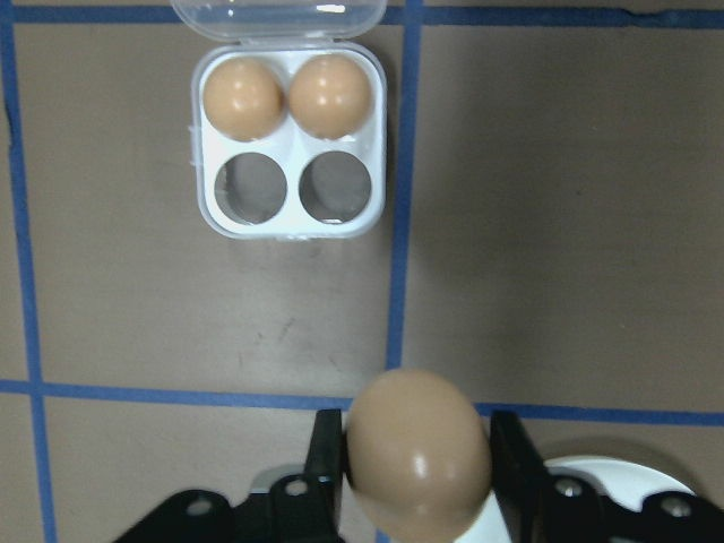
depth reading for point (286, 356) (mm) = 337
depth reading for point (108, 256) (mm) = 330
depth reading for point (358, 118) (mm) = 254
depth reading for point (66, 517) (mm) = 371
depth reading for point (451, 281) (mm) = 321
